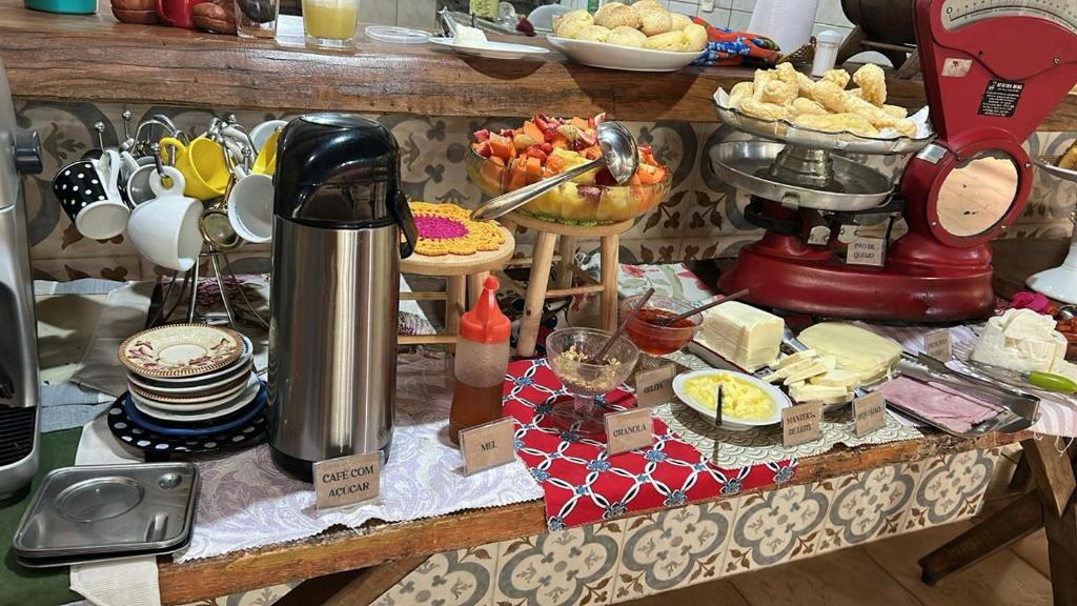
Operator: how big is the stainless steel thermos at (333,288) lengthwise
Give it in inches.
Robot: 14.0 in.
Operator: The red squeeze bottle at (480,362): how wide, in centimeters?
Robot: Looks like 5.7 cm.
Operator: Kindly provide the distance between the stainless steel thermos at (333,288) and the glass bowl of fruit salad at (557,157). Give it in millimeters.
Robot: They're about 418 mm apart.
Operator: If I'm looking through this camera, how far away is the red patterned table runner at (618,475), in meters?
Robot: Around 1.402 m.
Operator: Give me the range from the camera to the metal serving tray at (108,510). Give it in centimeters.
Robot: 122.3 cm or so.
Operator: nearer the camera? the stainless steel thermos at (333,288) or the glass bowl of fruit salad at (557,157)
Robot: Should be the stainless steel thermos.
